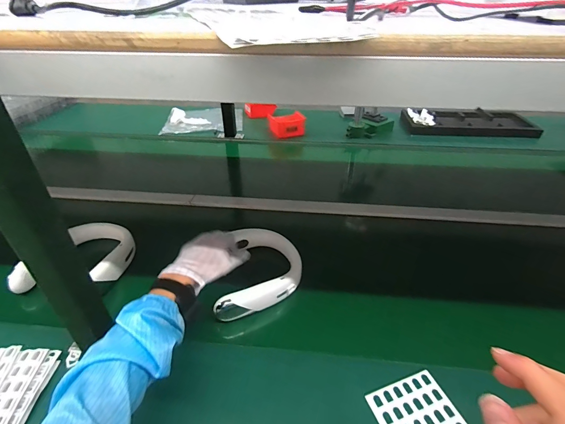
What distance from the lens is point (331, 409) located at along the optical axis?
1.488 ft

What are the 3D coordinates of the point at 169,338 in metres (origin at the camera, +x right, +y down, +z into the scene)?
(-0.144, 0.161, 0.399)

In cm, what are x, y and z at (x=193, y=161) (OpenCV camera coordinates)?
(-35.6, -20.1, 125.1)

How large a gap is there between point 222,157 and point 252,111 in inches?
11.35

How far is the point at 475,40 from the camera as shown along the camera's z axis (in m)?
0.24

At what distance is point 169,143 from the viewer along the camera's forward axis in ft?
4.13

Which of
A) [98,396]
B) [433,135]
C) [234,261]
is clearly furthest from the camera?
[433,135]

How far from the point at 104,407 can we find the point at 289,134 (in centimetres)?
104.0

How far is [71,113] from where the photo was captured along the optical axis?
4.565ft

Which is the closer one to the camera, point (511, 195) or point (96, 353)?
point (96, 353)

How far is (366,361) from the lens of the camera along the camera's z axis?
493 millimetres

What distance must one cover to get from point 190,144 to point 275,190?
393mm

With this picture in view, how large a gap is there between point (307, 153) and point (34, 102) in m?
1.17

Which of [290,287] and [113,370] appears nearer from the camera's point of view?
[113,370]

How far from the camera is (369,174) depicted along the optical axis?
4.746ft

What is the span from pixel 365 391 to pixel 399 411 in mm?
50

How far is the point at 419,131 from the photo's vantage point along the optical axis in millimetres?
1245

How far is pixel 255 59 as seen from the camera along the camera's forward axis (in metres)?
0.26

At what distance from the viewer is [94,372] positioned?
34.6cm

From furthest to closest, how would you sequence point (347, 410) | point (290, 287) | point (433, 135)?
1. point (433, 135)
2. point (290, 287)
3. point (347, 410)

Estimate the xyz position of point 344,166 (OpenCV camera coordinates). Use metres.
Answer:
(0.257, -0.190, 1.306)

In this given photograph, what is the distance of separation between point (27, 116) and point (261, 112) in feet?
3.25
